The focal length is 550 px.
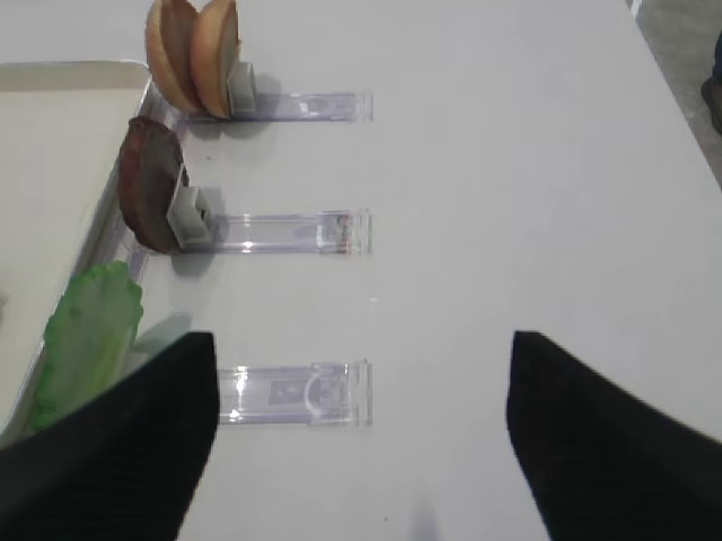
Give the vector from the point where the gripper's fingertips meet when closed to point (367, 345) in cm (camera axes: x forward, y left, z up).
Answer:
(23.8, -0.2, -3.6)

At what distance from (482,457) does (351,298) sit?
0.434 ft

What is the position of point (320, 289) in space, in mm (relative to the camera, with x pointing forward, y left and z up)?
(388, 31, -26)

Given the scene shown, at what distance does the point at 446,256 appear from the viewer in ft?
1.32

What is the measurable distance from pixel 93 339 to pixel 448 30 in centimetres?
46.6

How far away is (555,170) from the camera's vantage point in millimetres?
452

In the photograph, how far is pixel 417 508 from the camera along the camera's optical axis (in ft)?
0.99

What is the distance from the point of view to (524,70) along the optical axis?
0.54 meters

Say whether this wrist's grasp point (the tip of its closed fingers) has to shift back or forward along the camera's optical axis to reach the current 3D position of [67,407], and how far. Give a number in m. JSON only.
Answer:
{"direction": "forward", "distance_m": 0.150}

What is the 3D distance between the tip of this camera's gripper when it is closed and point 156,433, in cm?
4.7

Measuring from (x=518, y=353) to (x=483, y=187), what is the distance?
0.34 metres

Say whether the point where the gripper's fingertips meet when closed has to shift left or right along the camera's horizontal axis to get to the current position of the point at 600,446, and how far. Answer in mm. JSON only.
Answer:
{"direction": "right", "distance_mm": 35}

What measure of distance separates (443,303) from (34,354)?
0.27m

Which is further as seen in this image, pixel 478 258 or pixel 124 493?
pixel 478 258

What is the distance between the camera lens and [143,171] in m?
0.34

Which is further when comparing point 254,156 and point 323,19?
point 323,19

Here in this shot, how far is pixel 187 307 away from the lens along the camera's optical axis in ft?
1.25

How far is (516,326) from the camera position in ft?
1.20

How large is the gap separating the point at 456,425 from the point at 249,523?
0.417 feet

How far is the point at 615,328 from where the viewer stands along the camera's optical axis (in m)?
0.36

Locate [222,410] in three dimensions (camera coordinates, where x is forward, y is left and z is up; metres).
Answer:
(0.336, 0.086, -0.096)

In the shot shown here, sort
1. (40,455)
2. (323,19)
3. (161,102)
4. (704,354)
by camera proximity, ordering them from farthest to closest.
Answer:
(323,19) > (161,102) > (704,354) > (40,455)

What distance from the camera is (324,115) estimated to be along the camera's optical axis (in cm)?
50.1

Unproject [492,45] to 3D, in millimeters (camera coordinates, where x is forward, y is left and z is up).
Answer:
(563, -130, 211)

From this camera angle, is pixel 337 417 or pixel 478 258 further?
pixel 478 258

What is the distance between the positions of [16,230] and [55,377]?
220 mm

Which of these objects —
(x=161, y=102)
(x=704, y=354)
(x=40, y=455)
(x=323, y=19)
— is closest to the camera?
(x=40, y=455)
